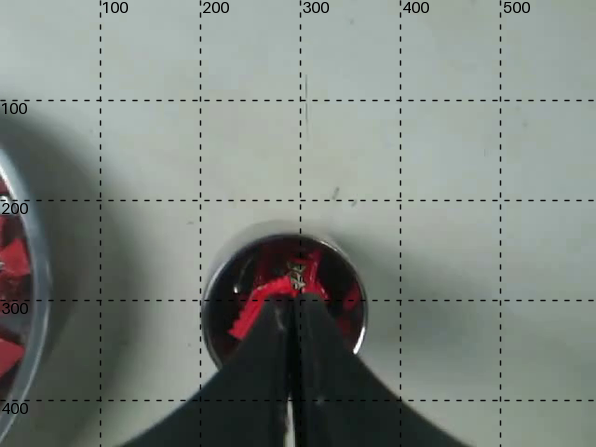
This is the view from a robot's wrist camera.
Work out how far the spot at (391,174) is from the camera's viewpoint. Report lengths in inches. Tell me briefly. 10.2 inches.
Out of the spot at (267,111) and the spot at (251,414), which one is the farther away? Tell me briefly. That's the spot at (267,111).
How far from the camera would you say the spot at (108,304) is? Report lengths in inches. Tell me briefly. 9.8 inches from the camera.
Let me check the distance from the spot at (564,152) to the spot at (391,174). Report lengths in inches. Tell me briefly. It comes to 4.0 inches.
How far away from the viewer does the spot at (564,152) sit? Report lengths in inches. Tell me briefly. About 10.5 inches.
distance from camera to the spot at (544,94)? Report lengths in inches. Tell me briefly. That's 10.4 inches.
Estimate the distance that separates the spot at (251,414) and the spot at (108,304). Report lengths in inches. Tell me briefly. It's about 8.1 inches.
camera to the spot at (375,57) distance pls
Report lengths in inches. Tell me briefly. 10.2 inches, roughly.
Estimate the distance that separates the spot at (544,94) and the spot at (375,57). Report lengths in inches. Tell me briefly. I get 4.0 inches.
